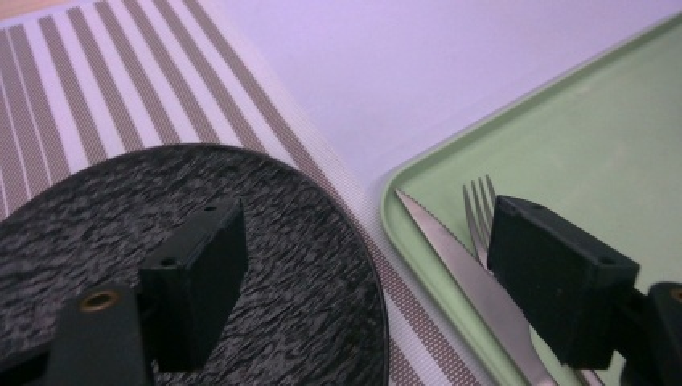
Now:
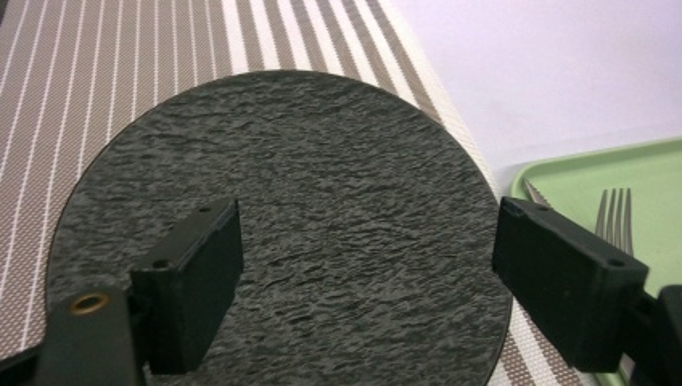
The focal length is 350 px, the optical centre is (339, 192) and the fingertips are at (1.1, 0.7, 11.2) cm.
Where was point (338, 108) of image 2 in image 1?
[183, 180]
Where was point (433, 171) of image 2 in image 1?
[294, 218]
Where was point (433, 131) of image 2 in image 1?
[285, 174]
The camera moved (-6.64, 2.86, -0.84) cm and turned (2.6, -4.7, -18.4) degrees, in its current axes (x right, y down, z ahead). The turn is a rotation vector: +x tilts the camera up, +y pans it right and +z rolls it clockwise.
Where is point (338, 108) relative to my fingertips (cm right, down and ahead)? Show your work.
Match in image 1: (183, 180)
Lens distortion: small
Without the rotation = (183, 180) rotated by (-2.6, 4.7, 18.4) degrees = (225, 153)
Shift in x = 225 - 338 = -113 px
Pixels from centre = 225 - 339 = -114 px
Depth = (focal length * move right - pixels from centre * move ahead) / shift = (350 * (-6.64) - (-114) * (-0.84)) / (-113) = (-2324 - 95.76) / (-113) = -2419.76 / (-113) = 21.4 cm
Right of the camera = (x - centre x) * depth / focal length = (338 - 339) * 21.4 / 350 = -0.1 cm
Down from the camera = (y - centre y) * depth / focal length = (108 - 192) * 21.4 / 350 = -5.1 cm
Offset = (right, down, depth) - fingertips = (-0.1, -5.1, 21.4) - (1.1, 0.7, 11.2) = (-1.2, -5.8, 10.2) cm
If I closed now, would that point be between the fingertips? no
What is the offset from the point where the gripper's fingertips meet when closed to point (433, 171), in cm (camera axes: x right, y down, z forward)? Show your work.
Match in image 1: (294, 218)
Lens distortion: small
Without the rotation = (294, 218) rotated by (-2.6, 4.7, 18.4) degrees = (314, 223)
Shift in x = 314 - 433 = -119 px
Pixels from centre = 314 - 339 = -25 px
Depth = (focal length * move right - pixels from centre * move ahead) / shift = (350 * (-6.64) - (-25) * (-0.84)) / (-119) = (-2324 - 21) / (-119) = -2345 / (-119) = 19.7 cm
Right of the camera = (x - centre x) * depth / focal length = (433 - 339) * 19.7 / 350 = 5.3 cm
Down from the camera = (y - centre y) * depth / focal length = (171 - 192) * 19.7 / 350 = -1.2 cm
Offset = (right, down, depth) - fingertips = (5.3, -1.2, 19.7) - (1.1, 0.7, 11.2) = (4.2, -1.9, 8.5) cm
If I closed now, would that point be between the fingertips? no
